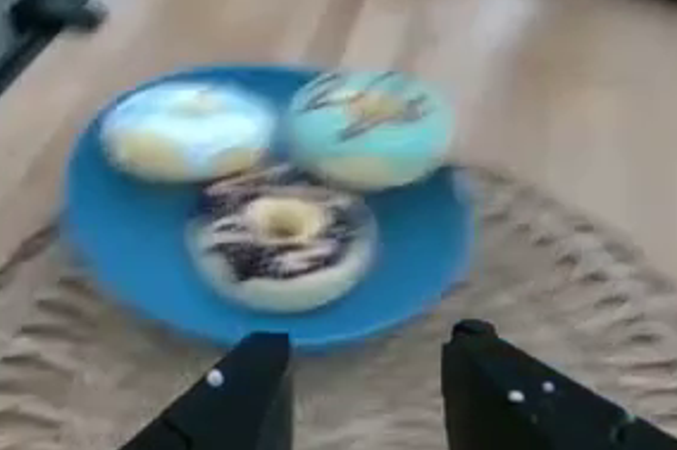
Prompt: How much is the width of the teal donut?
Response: 8.0 cm

